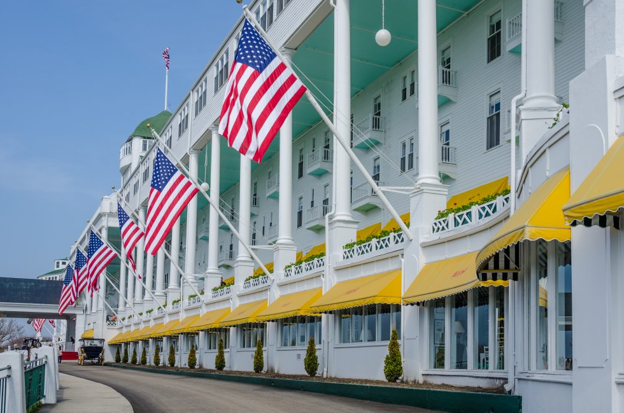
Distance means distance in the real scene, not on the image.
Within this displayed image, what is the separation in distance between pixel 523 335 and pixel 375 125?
978 inches

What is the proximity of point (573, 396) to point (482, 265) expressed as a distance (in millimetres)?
4016

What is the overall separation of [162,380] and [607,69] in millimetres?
25509

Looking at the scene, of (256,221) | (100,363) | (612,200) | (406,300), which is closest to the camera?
(612,200)

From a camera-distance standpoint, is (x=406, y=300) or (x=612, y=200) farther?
(x=406, y=300)

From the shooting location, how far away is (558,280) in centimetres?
1105

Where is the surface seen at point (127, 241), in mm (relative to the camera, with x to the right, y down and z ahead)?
(-9560, 1810, 39730)

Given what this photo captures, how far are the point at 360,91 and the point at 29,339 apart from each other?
3956 centimetres

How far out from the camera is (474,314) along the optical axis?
1836cm

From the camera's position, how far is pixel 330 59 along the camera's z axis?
3571 centimetres

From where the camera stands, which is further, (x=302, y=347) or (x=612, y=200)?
(x=302, y=347)

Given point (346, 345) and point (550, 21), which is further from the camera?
point (346, 345)

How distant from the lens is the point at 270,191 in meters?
48.8

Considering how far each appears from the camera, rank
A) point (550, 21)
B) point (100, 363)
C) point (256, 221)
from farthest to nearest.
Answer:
point (100, 363) > point (256, 221) > point (550, 21)

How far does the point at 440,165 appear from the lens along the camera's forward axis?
30216mm

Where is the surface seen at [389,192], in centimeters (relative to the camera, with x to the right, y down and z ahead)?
(363, -66, 3614)

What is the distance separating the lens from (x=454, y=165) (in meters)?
30.6

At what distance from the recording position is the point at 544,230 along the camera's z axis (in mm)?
10061

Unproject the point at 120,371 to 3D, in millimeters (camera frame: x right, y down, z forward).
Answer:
(-11226, 9712, 45081)

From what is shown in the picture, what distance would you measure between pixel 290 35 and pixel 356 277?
1256 cm

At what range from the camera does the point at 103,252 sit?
45.8 metres

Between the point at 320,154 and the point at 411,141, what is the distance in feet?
30.6

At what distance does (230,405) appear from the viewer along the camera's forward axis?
18.1m
